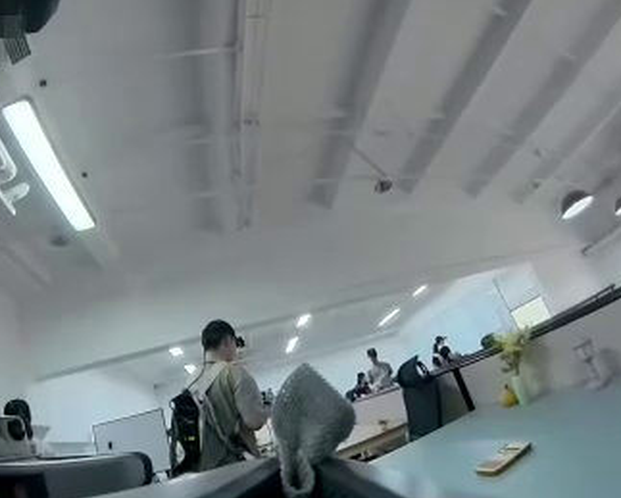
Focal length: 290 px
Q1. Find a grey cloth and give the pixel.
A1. <308, 414>

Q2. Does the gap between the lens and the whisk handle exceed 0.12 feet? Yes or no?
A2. Whisk handle not found

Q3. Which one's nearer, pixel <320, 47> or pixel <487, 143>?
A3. Pixel <320, 47>

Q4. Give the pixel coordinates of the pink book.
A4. Not found

